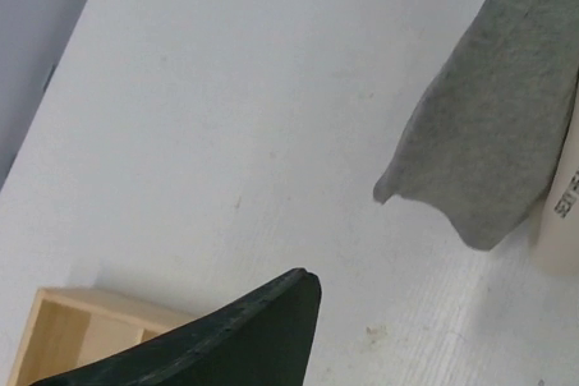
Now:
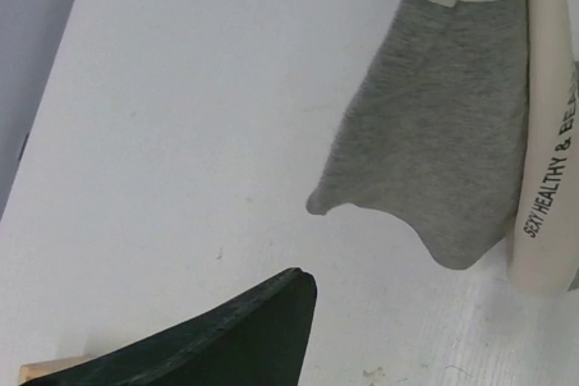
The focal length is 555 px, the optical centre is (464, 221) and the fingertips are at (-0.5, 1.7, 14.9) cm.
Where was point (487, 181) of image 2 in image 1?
[528, 161]
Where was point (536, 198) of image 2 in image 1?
[572, 178]
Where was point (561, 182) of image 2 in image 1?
out of view
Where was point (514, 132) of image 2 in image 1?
[562, 113]
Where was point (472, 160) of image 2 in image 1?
[520, 141]
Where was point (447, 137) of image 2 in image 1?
[503, 119]
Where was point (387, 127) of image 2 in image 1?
[455, 109]
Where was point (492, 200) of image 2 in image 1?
[530, 180]
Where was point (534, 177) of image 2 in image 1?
[573, 157]
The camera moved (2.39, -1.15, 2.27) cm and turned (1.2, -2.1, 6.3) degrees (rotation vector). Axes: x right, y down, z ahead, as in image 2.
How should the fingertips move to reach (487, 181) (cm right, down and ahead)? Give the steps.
Match in image 1: (528, 161)
Lens distortion: small
Without the rotation = (528, 161) rotated by (-1.2, 2.1, -6.3) degrees = (542, 165)
Parallax in x = 542 − 487 = 55 px
Pixels from centre = 542 − 464 = 78 px
Depth = (focal length × move right − pixels from centre × move ahead) / parallax = (555 × 2.39 − 78 × 2.27) / 55 = (1326.45 − 177.06) / 55 = 1149.39 / 55 = 20.9 cm
Right of the camera = (x − centre x) × depth / focal length = (487 − 464) × 20.9 / 555 = 0.9 cm
Down from the camera = (y − centre y) × depth / focal length = (181 − 221) × 20.9 / 555 = -1.5 cm
Offset = (right, down, depth) − fingertips = (0.9, -1.5, 20.9) − (-0.5, 1.7, 14.9) = (1.4, -3.2, 6.0) cm
If I closed now, would that point be between the fingertips? no
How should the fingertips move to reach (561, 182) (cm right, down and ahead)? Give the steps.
Match in image 1: out of view, so can't triangulate
Depth by eye ≈ 21.1 cm
Right of the camera = (x − centre x) × depth / focal length = (561 − 464) × 21.1 / 555 = 3.7 cm
Down from the camera = (y − centre y) × depth / focal length = (182 − 221) × 21.1 / 555 = -1.5 cm
Offset = (right, down, depth) − fingertips = (3.7, -1.5, 21.1) − (-0.5, 1.7, 14.9) = (4.2, -3.2, 6.2) cm
If I closed now, would that point be between the fingertips? no
